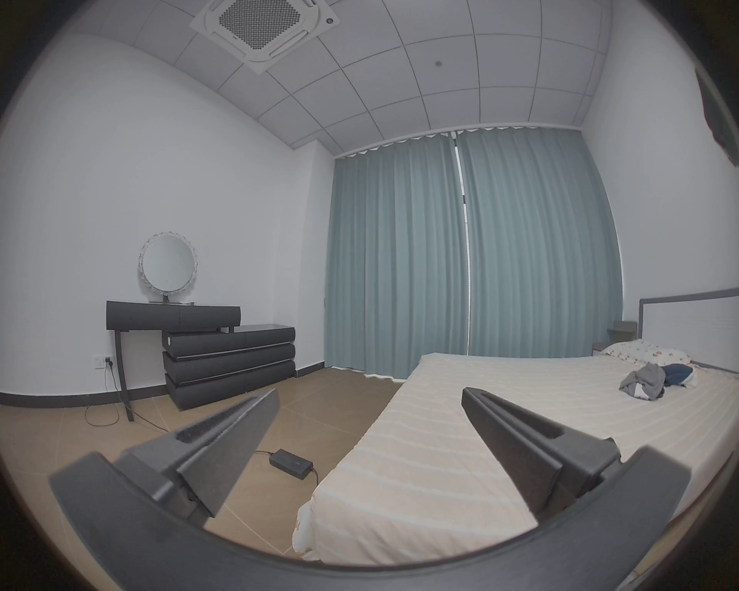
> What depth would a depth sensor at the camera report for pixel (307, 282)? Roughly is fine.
7 feet.
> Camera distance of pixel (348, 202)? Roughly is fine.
8 feet.
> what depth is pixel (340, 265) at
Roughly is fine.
8 feet.
